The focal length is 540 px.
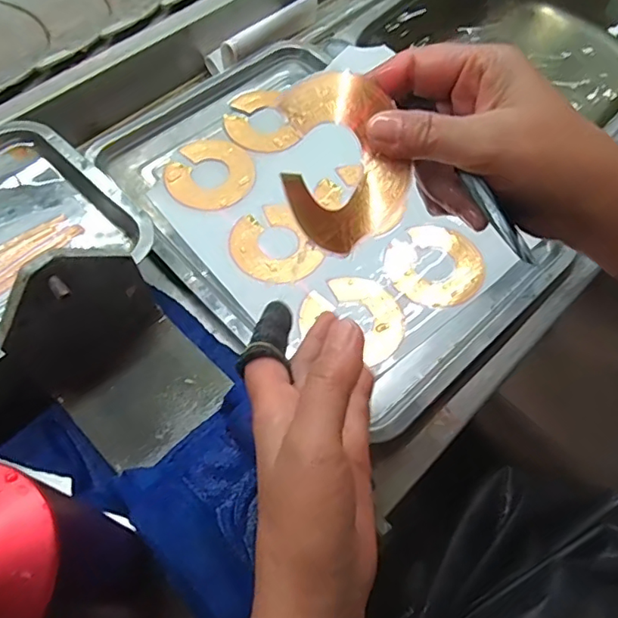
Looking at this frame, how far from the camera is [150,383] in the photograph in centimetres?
40.6

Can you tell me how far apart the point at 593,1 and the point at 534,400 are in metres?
0.68

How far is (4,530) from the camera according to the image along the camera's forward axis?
0.20 m

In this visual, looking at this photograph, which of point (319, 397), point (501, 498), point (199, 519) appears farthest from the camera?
point (501, 498)

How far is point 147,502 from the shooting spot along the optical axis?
0.33 meters

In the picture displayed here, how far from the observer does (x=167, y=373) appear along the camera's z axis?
40.9 centimetres

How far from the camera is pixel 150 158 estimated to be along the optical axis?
52.0cm

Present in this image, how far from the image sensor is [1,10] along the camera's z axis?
1.898 ft

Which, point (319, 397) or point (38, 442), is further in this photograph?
point (38, 442)

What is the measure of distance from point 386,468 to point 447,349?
4.43 inches

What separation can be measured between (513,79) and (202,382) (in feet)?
0.93

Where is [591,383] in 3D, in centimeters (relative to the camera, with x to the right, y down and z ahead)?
(53.9, 14.1, 103.1)

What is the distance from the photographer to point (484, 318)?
1.443 ft

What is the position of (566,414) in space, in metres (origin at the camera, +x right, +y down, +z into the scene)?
(0.497, 0.205, 1.046)

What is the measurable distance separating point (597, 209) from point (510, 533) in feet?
0.93

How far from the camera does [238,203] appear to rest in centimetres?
49.3

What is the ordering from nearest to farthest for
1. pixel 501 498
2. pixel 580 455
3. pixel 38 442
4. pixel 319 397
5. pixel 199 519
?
pixel 319 397 < pixel 199 519 < pixel 38 442 < pixel 501 498 < pixel 580 455

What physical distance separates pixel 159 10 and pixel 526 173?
1.685ft

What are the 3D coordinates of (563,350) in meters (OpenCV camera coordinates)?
(0.490, 0.080, 1.041)

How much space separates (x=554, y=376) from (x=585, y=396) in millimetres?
68

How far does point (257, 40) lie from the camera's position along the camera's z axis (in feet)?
1.91

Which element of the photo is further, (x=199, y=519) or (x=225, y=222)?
(x=225, y=222)

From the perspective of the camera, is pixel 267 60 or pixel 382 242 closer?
pixel 382 242
